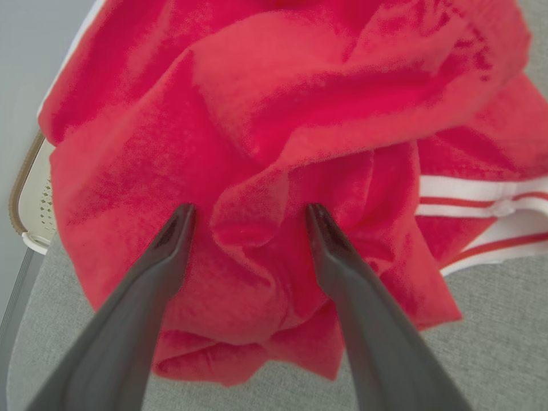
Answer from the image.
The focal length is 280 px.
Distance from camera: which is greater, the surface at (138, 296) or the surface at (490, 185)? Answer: It's the surface at (490, 185).
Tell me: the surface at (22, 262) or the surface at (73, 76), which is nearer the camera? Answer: The surface at (73, 76) is closest.
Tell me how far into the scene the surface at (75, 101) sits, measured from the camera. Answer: 12.4 cm.
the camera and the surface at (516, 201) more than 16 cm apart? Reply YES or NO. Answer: NO
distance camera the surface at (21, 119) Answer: Looks like 40.8 cm.
